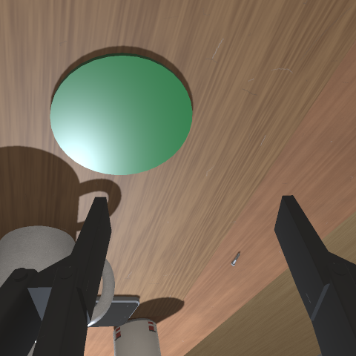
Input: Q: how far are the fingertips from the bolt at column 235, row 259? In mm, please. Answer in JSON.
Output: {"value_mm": 269}
